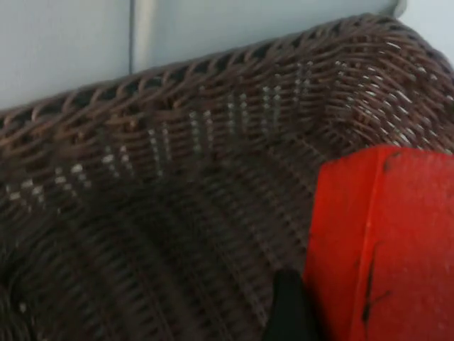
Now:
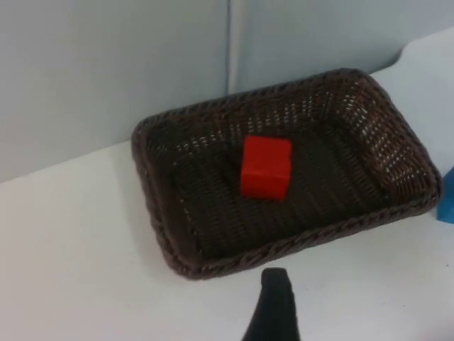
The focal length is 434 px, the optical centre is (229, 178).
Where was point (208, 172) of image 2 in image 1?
[107, 256]
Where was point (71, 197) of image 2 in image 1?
out of view
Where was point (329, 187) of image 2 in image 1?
hidden
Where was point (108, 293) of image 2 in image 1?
out of view
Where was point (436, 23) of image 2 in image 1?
out of view
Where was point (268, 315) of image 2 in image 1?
on the gripper
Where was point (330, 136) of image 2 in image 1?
[341, 146]
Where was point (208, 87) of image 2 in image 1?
[88, 54]
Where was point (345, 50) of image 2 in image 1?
out of view
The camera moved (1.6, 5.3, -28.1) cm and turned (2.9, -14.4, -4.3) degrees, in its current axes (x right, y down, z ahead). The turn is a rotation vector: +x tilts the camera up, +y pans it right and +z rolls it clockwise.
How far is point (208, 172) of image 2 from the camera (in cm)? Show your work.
Same point in image 1: (107, 256)
Lens distortion: small
Corrected for the turn = (107, 256) rotated by (-2.9, 14.4, 4.3) degrees = (212, 270)
Shift in y = 270 - 172 = 98 px
Pixels from centre = 270 - 178 = 92 px
Depth = (focal length * move down - pixels from centre * move ahead) / shift = (434 * 5.3 - 92 * (-28.1)) / 98 = (2300.2 - (-2585.2)) / 98 = 4885.4 / 98 = 49.9 cm
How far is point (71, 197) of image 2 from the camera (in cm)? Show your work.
Same point in image 1: out of view, so can't triangulate
Depth by eye ≈ 50.0 cm
